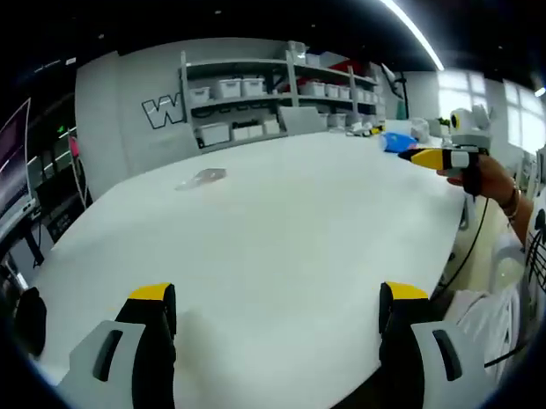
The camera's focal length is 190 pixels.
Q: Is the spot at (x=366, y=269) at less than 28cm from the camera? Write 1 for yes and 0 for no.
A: 1
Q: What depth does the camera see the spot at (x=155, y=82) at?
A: Around 190.4cm.
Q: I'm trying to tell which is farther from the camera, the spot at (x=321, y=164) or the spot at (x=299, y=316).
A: The spot at (x=321, y=164).
